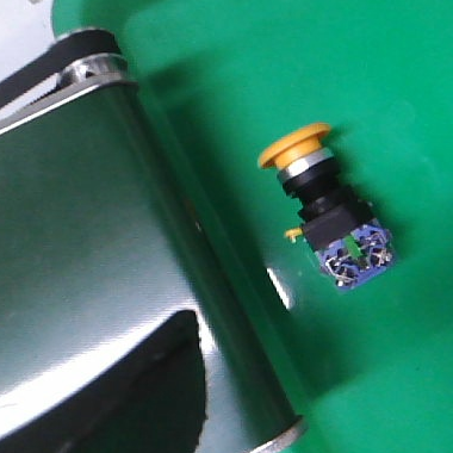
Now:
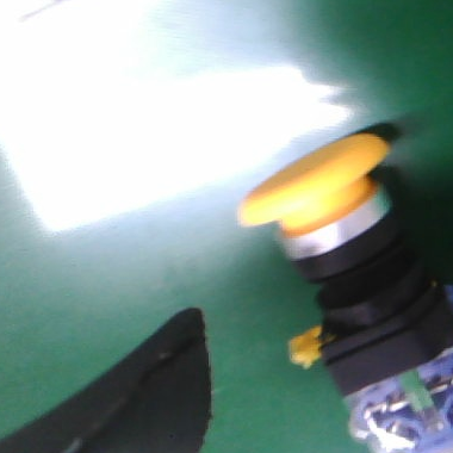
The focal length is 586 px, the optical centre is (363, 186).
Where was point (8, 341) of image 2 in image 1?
out of view
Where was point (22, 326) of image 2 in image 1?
out of view
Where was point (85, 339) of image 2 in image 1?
out of view
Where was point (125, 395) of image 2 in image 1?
on the gripper
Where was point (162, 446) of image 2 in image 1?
on the gripper
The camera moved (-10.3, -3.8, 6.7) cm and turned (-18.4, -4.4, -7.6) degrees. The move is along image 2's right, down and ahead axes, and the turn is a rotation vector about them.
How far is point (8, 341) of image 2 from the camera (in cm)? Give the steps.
Same point in image 1: out of view, so can't triangulate
Depth ≈ 17.3 cm
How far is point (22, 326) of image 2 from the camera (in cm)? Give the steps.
Same point in image 1: out of view, so can't triangulate
Depth ≈ 17.2 cm
